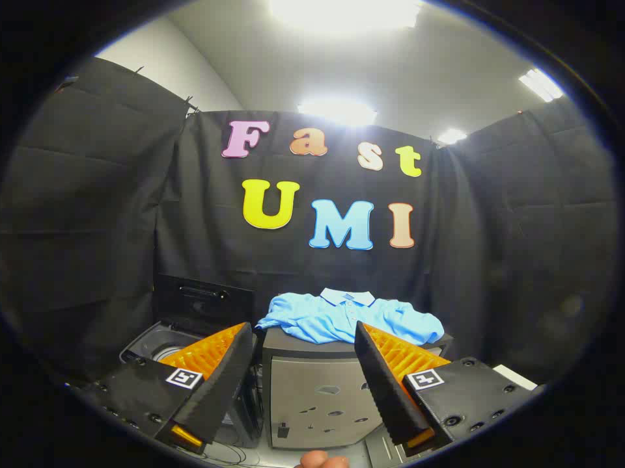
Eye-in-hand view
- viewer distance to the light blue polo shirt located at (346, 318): 15.9 in
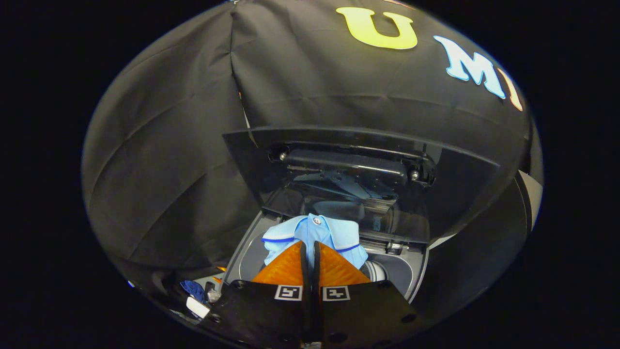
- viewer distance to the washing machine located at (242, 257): 10.7 in
